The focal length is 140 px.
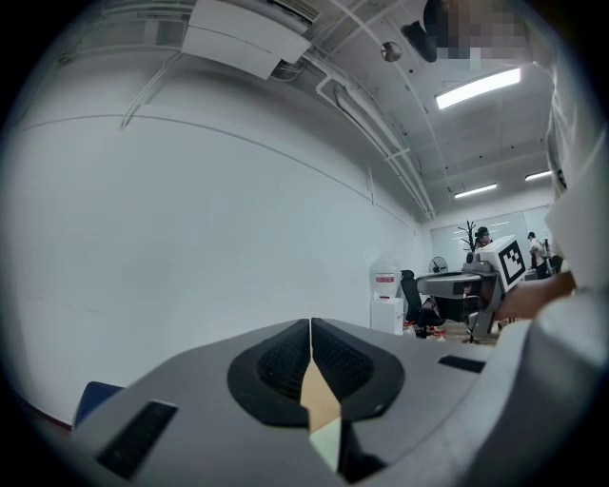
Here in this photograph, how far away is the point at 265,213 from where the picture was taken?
2.944ft

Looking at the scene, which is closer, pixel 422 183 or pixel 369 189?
pixel 369 189

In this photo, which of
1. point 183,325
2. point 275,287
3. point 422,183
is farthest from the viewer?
point 422,183

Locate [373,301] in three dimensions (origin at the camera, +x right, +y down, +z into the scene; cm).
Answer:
(74.7, 63.3, 145.5)

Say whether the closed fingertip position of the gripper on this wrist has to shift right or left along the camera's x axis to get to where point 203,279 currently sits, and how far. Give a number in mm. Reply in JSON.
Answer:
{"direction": "left", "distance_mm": 530}

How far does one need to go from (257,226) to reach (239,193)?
23.7 centimetres

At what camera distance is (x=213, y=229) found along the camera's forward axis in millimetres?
694

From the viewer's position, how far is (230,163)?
79.1 cm

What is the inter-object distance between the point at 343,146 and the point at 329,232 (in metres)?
1.347

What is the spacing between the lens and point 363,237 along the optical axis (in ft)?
5.152

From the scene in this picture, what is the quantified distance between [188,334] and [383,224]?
2433 mm

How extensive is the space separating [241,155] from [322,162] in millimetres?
823

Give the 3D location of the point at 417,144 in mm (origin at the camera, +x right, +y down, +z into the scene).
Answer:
(2464, -2256, 2320)

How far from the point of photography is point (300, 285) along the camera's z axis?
0.972 metres

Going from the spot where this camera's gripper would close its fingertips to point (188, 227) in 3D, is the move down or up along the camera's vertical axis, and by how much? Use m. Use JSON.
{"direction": "up", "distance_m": 0.143}

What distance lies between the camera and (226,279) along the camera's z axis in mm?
700

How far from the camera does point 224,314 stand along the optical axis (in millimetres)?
656

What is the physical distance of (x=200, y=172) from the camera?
670 mm

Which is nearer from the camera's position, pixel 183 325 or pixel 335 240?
pixel 183 325

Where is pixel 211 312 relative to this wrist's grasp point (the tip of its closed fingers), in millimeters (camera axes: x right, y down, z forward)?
(-494, 293, 511)

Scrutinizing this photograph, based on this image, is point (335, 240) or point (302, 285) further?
point (335, 240)

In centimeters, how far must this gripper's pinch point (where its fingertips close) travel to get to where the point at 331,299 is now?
111.6

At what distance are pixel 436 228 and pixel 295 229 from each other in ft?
16.459

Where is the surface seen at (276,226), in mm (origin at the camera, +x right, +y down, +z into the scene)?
(-198, -122, 934)

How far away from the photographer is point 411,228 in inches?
124.13

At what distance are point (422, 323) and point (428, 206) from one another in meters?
3.099

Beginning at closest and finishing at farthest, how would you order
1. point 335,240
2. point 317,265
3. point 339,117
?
point 317,265, point 335,240, point 339,117
